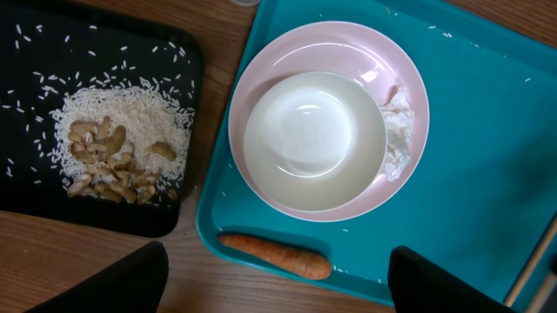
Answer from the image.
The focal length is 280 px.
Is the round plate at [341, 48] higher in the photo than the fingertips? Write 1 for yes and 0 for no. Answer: 1.
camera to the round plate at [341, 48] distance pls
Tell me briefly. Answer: I'd estimate 255 mm.
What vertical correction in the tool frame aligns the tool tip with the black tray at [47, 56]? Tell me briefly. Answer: Go 42 mm up.
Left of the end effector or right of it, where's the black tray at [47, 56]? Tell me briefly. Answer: Left, as far as I can tell.
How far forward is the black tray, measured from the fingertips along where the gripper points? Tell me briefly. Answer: Something like 199 mm.
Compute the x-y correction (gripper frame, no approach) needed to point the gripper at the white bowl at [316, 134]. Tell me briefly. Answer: It's 36 mm to the right and 30 mm down.
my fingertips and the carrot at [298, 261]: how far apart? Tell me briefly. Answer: I estimate 212 mm.
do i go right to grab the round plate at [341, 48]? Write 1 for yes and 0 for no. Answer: 1
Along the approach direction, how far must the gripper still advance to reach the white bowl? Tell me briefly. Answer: 188 mm more.
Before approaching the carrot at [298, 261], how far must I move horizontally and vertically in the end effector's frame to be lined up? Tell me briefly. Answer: You'd move 21 mm to the right and 154 mm down.
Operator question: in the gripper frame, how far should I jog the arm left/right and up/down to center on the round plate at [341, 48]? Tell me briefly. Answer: Shift 57 mm to the right and 48 mm up.
